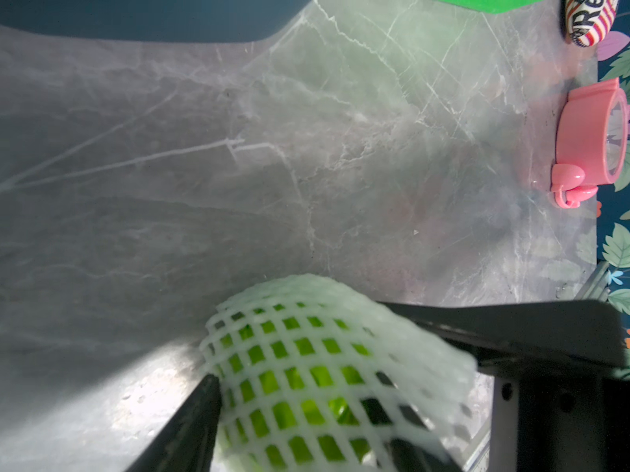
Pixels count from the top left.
**Question:** Which sits further from the lens, the surface at (309, 86) or the surface at (182, 181)?
**Answer:** the surface at (309, 86)

**Question:** Which sits further from the lens, the surface at (403, 64) or the surface at (86, 418)?
**Answer:** the surface at (403, 64)

**Question:** How far into the scene is the surface at (187, 59), counting from the camera?
**Answer:** approximately 11.1 cm

**Question:** How much is the distance from the surface at (309, 86) to the surface at (226, 164)?
**Answer:** approximately 6.3 cm

**Question:** What is the depth value of the surface at (226, 164)?
**Answer:** approximately 12.3 cm

**Question:** Estimate, in the real 3D scene, the distance from the surface at (182, 181) to the surface at (213, 286).
**Answer:** approximately 4.8 cm

**Question:** How much distance separates the camera from the surface at (213, 286)?
**Answer:** approximately 12.4 cm

